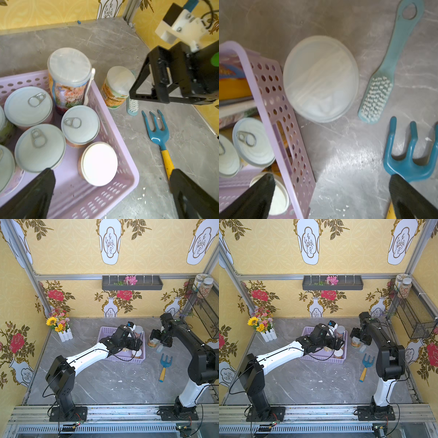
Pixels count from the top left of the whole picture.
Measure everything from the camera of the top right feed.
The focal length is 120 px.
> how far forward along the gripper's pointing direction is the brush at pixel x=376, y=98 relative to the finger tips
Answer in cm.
It's 10.9cm.
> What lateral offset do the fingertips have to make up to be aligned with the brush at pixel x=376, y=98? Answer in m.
Maybe 0.069m to the right.
